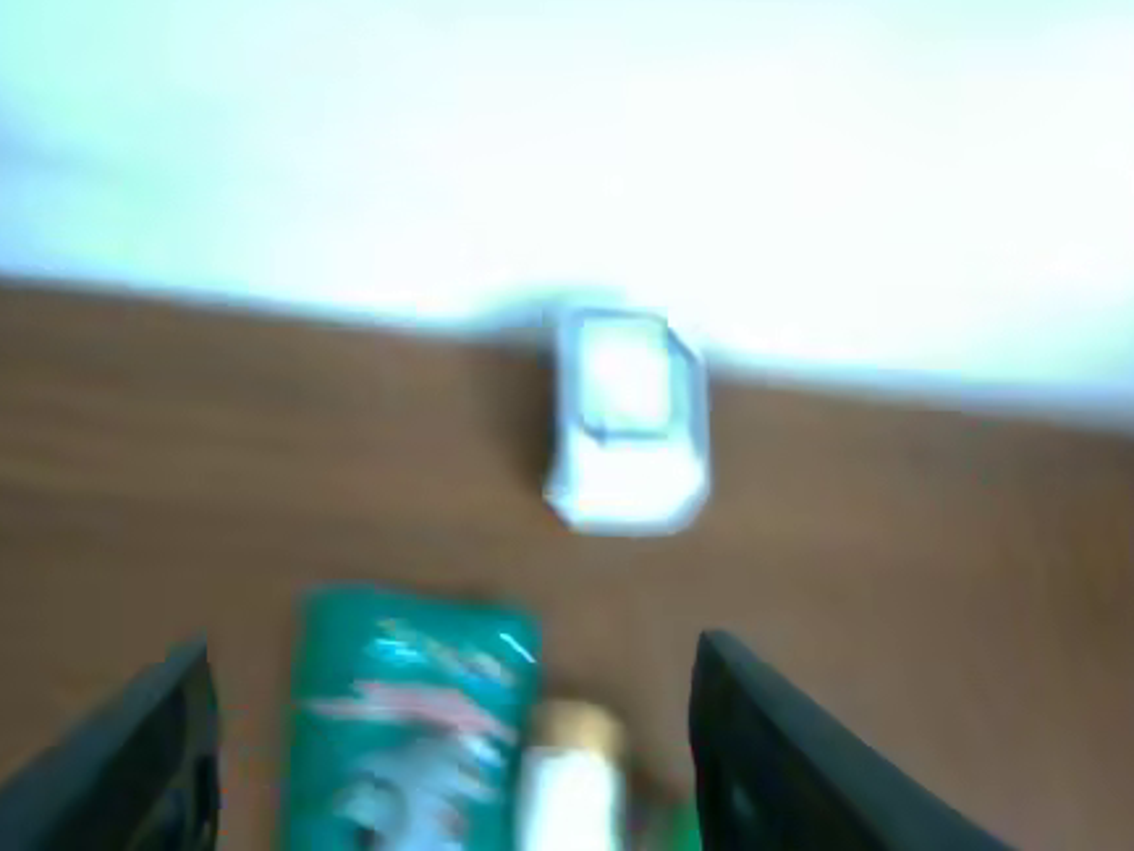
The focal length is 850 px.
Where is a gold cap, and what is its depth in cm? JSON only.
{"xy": [577, 724], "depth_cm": 47.8}
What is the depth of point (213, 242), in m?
0.562
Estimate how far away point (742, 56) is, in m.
0.436
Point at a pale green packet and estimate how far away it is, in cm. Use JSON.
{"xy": [415, 666], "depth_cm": 49.5}
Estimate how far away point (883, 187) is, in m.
0.514
